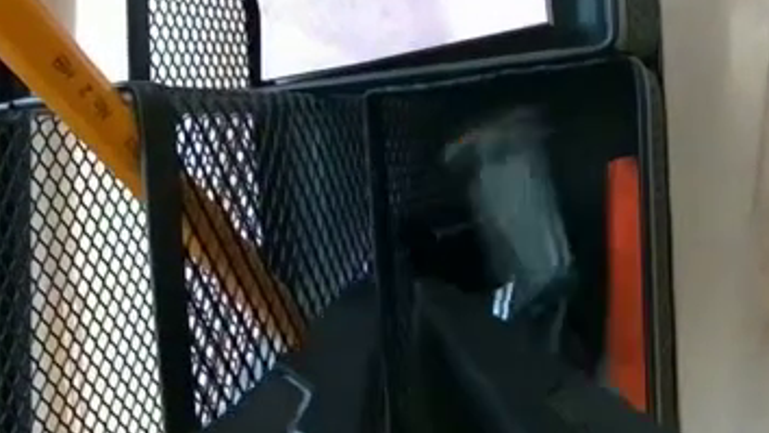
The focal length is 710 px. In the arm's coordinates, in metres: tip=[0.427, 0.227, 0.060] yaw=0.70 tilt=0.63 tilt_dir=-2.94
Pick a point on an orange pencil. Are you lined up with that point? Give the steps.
Orange pencil: pixel (40, 46)
Where the gripper would land if lowered straight down: (512, 273)
Error right in the image ≈ -0.016 m
Error up in the image ≈ 0.037 m
Image right, in the arm's axes = (cos(yaw), sin(yaw)) = (cos(0.70), sin(0.70)) = (0.765, 0.644)
Image up, in the arm's axes = (-sin(yaw), cos(yaw)) = (-0.644, 0.765)
Move = error right × image right + error up × image up = -0.016 × (0.765, 0.644) + 0.037 × (-0.644, 0.765) = (-0.036, 0.018) m
Target = tip + move = (0.427, 0.227) + (-0.036, 0.018) = (0.391, 0.245) m
Length of the move = √((-0.036)² + 0.018²) = 0.040 m
Lined up (within 0.02 m)? 0.040 ≥ 0.02, so no
